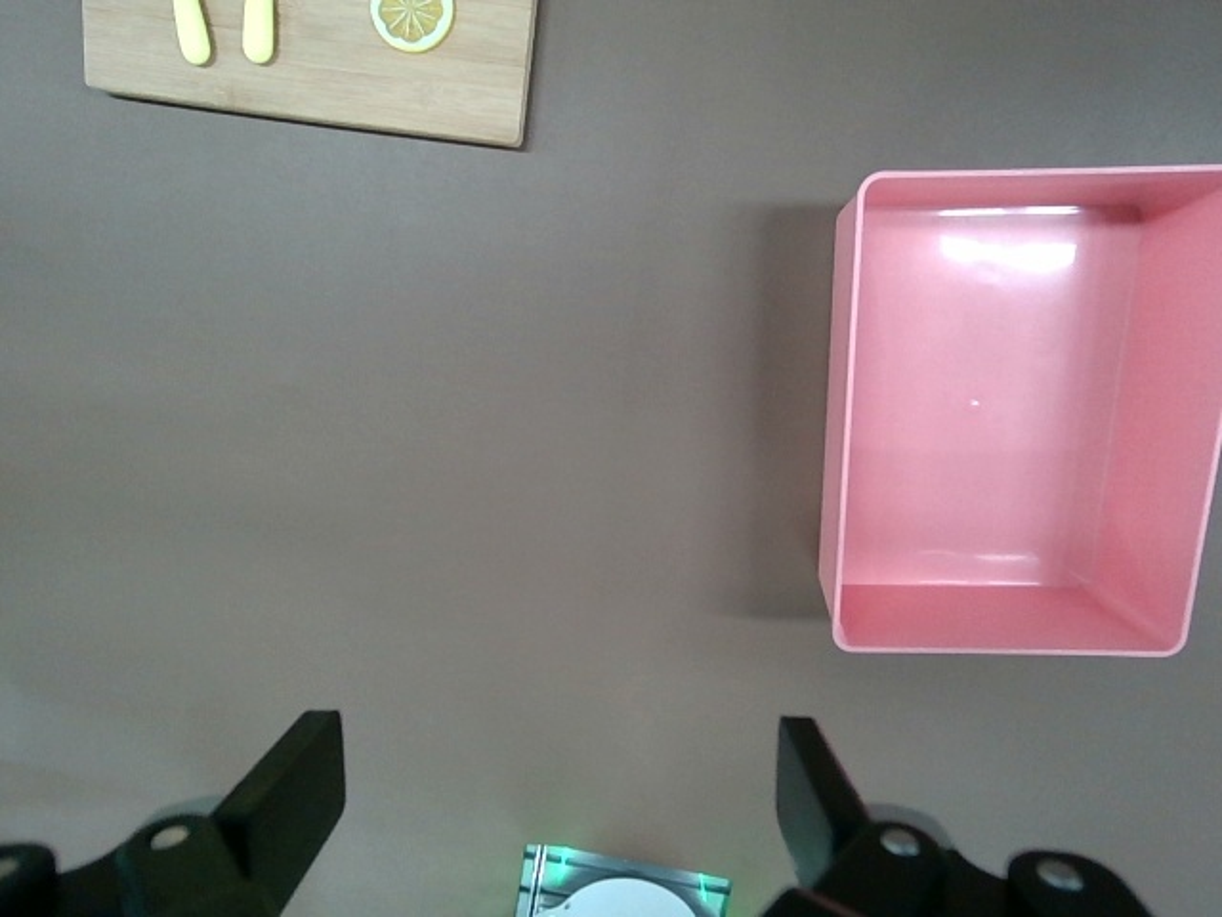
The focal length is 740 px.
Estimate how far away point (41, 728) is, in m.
0.703
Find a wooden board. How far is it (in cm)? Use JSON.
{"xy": [325, 88], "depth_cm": 54.5}
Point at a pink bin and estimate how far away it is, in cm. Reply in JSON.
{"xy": [842, 421], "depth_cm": 49.4}
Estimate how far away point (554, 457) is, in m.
0.609
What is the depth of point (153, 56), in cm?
54.6
